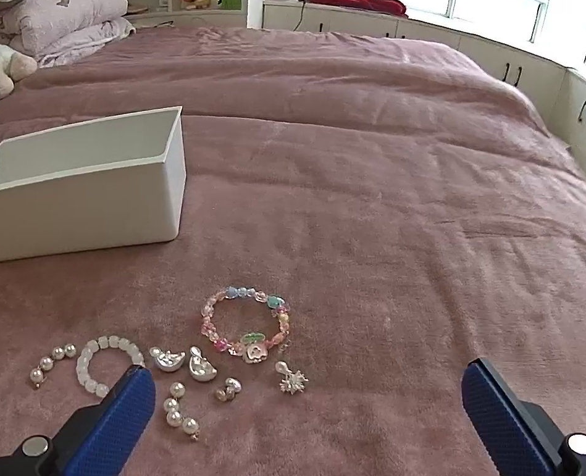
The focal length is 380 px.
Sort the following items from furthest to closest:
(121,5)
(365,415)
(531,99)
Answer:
(531,99) > (121,5) > (365,415)

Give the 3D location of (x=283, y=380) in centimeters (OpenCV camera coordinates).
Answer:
(-0.8, 11.0, 28.0)

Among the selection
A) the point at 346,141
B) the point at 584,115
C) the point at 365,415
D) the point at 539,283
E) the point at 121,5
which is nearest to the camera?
the point at 365,415

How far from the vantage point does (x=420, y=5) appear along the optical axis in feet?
6.96

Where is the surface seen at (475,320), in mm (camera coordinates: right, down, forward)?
(170, 75, 318)

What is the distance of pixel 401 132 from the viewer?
0.64 meters

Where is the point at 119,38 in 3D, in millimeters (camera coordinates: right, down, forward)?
(-747, -857, 1340)

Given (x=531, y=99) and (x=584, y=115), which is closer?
(x=584, y=115)

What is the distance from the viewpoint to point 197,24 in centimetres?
152.5

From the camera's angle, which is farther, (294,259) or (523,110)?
(523,110)

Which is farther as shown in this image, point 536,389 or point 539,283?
point 539,283

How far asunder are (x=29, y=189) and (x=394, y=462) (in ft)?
1.32

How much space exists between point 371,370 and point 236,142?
413mm

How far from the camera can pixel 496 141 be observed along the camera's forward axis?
639mm

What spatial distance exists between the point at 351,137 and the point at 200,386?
0.47 m

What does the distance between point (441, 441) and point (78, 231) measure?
1.290 ft

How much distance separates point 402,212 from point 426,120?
12.27 inches

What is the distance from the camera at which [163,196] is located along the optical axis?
0.36m

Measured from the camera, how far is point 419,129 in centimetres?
64.8

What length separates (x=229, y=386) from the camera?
270 mm

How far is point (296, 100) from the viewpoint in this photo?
691 mm

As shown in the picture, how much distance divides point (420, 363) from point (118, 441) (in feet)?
0.86

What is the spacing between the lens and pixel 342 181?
50.1cm
